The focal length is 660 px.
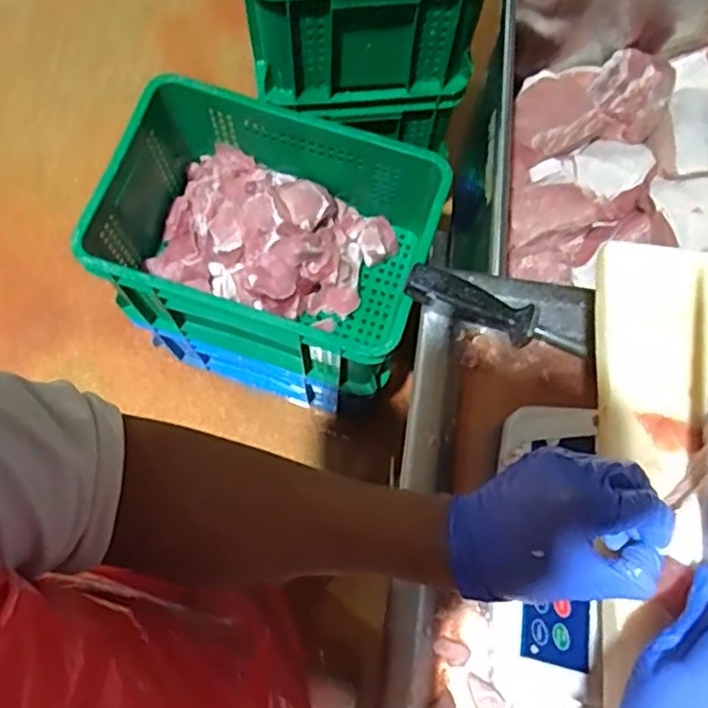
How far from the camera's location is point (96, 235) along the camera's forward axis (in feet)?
3.481

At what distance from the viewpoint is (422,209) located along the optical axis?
1.265 metres

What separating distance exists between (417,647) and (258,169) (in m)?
0.947

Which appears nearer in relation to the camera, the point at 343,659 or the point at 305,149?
the point at 305,149

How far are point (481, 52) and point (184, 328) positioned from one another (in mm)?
751

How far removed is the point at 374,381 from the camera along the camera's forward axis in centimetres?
121.7

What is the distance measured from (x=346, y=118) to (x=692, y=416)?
35.18 inches

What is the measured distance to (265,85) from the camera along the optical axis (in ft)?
3.664

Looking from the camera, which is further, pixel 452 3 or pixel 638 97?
pixel 638 97

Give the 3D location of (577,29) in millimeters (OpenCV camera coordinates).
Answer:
(387, -562, 1145)

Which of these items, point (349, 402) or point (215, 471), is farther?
point (349, 402)

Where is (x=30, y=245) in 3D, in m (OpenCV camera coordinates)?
(-0.759, -0.254, 1.551)

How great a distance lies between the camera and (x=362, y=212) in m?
1.317

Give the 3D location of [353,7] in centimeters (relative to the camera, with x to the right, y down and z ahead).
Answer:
(-0.1, -49.1, 93.8)

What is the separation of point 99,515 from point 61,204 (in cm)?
138.8

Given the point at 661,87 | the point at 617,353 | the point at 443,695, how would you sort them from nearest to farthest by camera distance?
the point at 617,353 < the point at 443,695 < the point at 661,87

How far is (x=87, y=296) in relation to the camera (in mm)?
1524

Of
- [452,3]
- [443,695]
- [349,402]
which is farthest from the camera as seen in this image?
[349,402]

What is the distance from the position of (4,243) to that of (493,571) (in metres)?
1.554

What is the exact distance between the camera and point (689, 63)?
109.8cm

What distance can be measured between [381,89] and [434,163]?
6.30 inches

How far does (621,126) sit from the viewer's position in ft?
3.552

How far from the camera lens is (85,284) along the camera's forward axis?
1519mm
